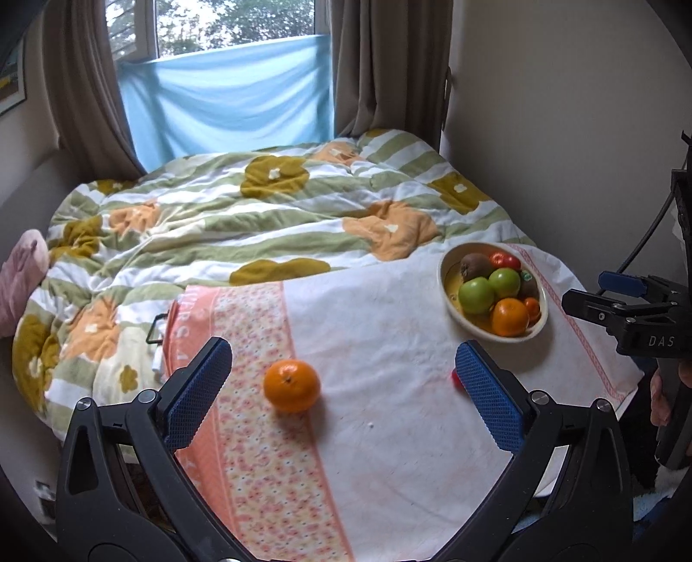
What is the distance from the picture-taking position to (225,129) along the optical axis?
1.192 m

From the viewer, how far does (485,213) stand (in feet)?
2.585

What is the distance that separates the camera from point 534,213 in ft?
2.864

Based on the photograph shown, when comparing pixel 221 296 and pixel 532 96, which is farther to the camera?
pixel 532 96

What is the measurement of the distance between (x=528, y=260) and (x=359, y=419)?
1.404 feet

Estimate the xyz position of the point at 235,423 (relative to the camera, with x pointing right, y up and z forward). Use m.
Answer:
(-0.125, -0.181, 0.246)

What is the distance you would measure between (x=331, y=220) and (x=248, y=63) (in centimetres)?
101.5

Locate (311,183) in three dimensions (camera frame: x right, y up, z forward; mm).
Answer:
(-111, 264, 846)

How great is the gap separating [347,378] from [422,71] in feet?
4.631

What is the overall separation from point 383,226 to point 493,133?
30.11 inches

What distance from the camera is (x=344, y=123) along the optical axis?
120.6cm

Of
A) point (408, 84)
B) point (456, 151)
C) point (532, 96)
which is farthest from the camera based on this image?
point (456, 151)

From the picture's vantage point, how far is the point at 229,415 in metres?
0.251

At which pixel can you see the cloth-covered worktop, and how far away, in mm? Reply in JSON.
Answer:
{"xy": [389, 346], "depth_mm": 326}

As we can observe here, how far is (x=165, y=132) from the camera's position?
107.2 cm

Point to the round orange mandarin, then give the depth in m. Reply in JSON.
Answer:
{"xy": [292, 385], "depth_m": 0.242}

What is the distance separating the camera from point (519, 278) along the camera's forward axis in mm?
340

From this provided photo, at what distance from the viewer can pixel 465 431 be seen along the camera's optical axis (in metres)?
0.242

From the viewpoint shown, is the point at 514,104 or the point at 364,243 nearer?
the point at 364,243
